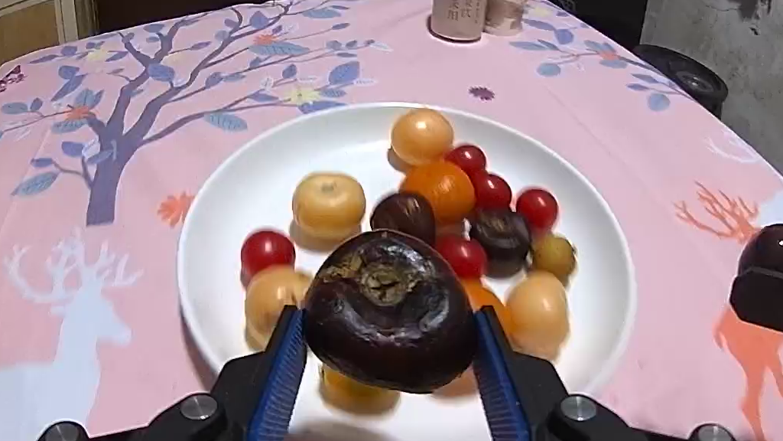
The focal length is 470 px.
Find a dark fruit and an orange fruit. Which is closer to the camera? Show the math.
Dark fruit: pixel (387, 308), depth ≈ 11.3 cm
Orange fruit: pixel (442, 184), depth ≈ 27.3 cm
Depths: 11.3 < 27.3
Closer to the camera: dark fruit
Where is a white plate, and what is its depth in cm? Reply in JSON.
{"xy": [247, 194], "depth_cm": 29.2}
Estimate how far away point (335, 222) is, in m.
0.266
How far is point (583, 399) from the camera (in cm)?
7.8
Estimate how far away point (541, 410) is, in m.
0.080
